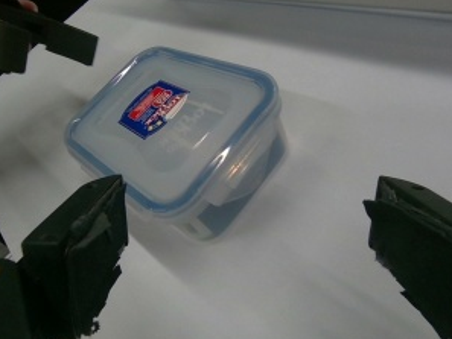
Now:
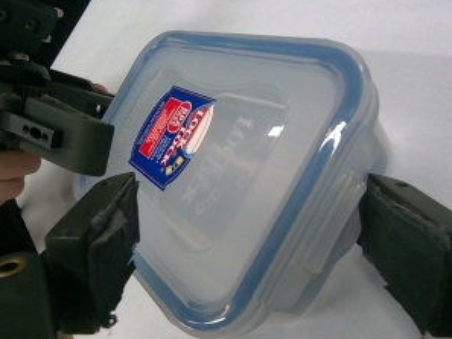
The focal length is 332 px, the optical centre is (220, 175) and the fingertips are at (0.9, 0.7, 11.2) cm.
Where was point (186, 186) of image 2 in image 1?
[161, 137]
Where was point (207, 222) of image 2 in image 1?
[173, 156]
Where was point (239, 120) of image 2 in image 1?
[203, 104]
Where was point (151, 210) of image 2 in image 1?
[133, 151]
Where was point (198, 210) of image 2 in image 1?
[168, 150]
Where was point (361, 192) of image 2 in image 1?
[263, 149]
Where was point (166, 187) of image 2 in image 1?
[147, 138]
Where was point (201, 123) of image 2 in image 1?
[178, 103]
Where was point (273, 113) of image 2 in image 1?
[222, 103]
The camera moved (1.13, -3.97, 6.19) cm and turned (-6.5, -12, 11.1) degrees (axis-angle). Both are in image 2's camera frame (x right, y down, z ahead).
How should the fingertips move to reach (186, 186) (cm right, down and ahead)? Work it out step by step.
Same point in image 1: (161, 137)
Lens distortion: small
Corrected for the turn = (161, 137) rotated by (6.5, 12, -11.1) degrees = (221, 105)
Parallax in y = 105 - 186 = -81 px
Pixels from centre = 105 - 175 = -70 px
Depth = (focal length * move down - pixels from centre * move ahead) / parallax = (332 * (-3.97) - (-70) * 6.19) / (-81) = (-1318.04 - (-433.3)) / (-81) = -884.74 / (-81) = 10.9 cm
Right of the camera = (x - centre x) * depth / focal length = (186 - 220) * 10.9 / 332 = -1.1 cm
Down from the camera = (y - centre y) * depth / focal length = (186 - 175) * 10.9 / 332 = 0.4 cm
Offset = (right, down, depth) - fingertips = (-1.1, 0.4, 10.9) - (0.9, 0.7, 11.2) = (-2.0, -0.3, -0.3) cm
Would the fingertips close on that exact spot? maybe
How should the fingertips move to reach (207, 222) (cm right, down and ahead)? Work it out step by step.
Same point in image 1: (173, 156)
Lens distortion: small
Corrected for the turn = (173, 156) rotated by (6.5, 12, -11.1) degrees = (236, 121)
Parallax in y = 121 - 222 = -101 px
Pixels from centre = 121 - 175 = -54 px
Depth = (focal length * move down - pixels from centre * move ahead) / parallax = (332 * (-3.97) - (-54) * 6.19) / (-101) = (-1318.04 - (-334.26)) / (-101) = -983.78 / (-101) = 9.7 cm
Right of the camera = (x - centre x) * depth / focal length = (207 - 220) * 9.7 / 332 = -0.4 cm
Down from the camera = (y - centre y) * depth / focal length = (222 - 175) * 9.7 / 332 = 1.4 cm
Offset = (right, down, depth) - fingertips = (-0.4, 1.4, 9.7) - (0.9, 0.7, 11.2) = (-1.3, 0.7, -1.5) cm
Would the fingertips close on that exact spot? yes
